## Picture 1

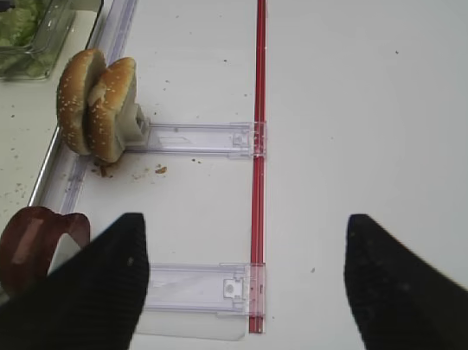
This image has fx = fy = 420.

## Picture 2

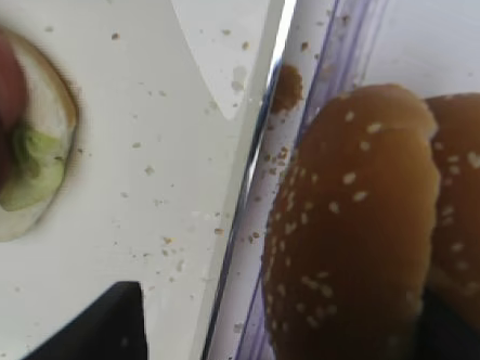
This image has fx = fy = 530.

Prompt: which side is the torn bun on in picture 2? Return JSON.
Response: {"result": "right"}

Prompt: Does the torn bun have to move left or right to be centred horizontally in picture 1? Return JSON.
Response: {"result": "right"}

